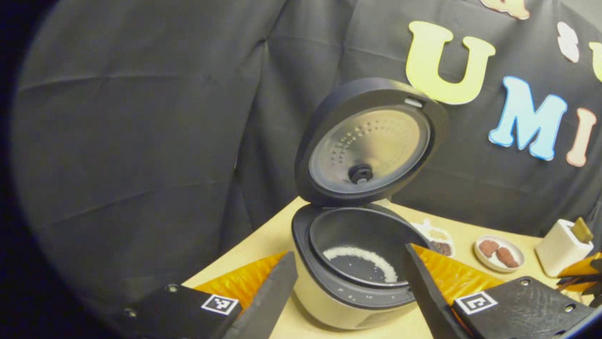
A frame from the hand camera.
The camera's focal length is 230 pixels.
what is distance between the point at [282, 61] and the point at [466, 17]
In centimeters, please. 77.6 centimeters
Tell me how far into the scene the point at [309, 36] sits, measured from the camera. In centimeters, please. Around 72.9 centimeters.
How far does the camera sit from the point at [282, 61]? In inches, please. Roughly 31.0 inches from the viewpoint.
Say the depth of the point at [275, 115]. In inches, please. About 34.3 inches from the camera.
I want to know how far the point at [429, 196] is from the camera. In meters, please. The point at [429, 196] sits about 0.800 meters away.
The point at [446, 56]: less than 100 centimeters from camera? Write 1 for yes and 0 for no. 1
